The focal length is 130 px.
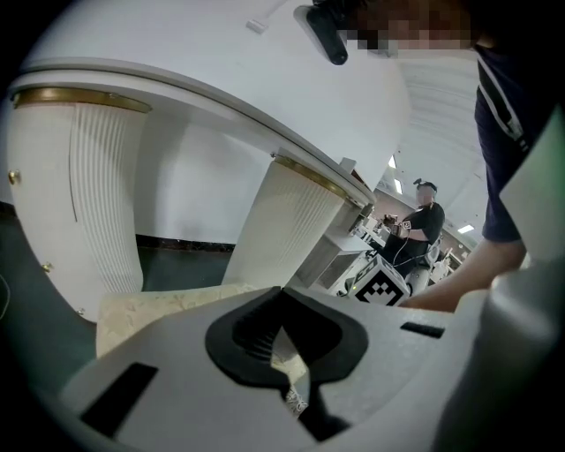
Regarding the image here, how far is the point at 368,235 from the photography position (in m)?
3.423

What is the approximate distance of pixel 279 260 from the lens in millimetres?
456

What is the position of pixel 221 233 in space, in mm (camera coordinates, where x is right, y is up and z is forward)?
(-413, -59, 859)

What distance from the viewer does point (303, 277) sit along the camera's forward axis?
1.255m

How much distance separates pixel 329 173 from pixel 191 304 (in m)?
0.374

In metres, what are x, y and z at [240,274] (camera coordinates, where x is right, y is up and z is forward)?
(-0.163, -0.195, 0.495)

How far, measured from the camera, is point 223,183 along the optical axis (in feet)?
2.248

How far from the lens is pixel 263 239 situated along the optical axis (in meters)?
0.429

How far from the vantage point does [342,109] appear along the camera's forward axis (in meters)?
0.720

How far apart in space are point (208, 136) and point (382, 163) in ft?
6.126

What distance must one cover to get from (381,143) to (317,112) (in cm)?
103.0

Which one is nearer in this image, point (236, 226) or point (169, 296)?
point (169, 296)

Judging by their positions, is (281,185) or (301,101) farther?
(301,101)

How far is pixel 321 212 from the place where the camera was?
1.278ft

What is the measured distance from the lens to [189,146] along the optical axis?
0.497m

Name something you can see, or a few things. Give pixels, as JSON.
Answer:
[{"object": "cushion", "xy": [151, 304]}]

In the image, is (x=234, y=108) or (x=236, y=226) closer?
(x=234, y=108)
